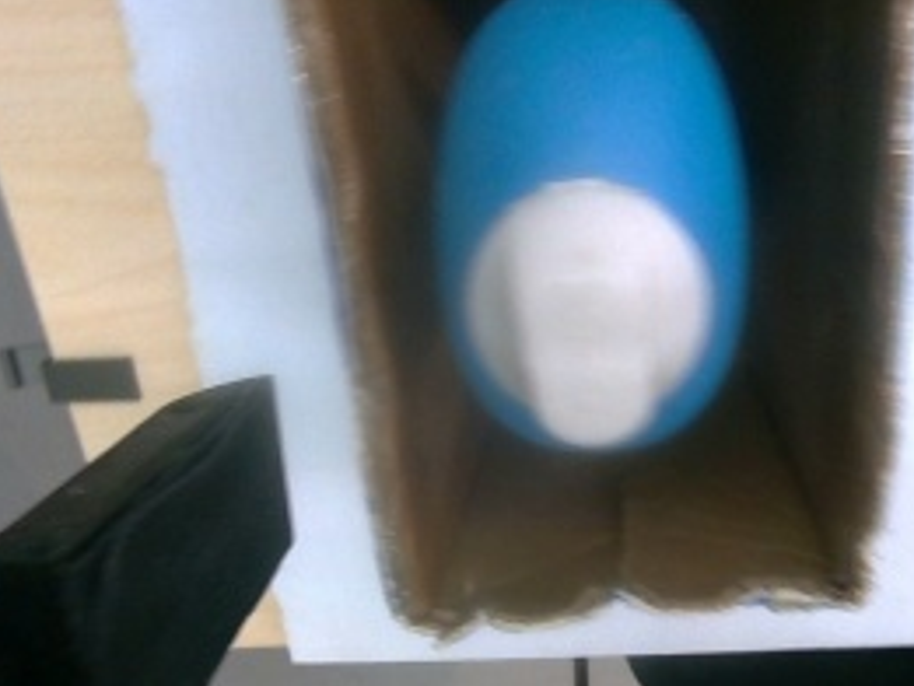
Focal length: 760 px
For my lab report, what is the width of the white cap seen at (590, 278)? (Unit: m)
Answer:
About 0.032 metres.
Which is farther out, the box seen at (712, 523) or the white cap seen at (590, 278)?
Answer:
The box.
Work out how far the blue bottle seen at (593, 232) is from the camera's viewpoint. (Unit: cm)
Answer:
About 9.6 centimetres.
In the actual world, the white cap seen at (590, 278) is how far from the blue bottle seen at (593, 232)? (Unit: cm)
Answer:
About 0.6 centimetres.
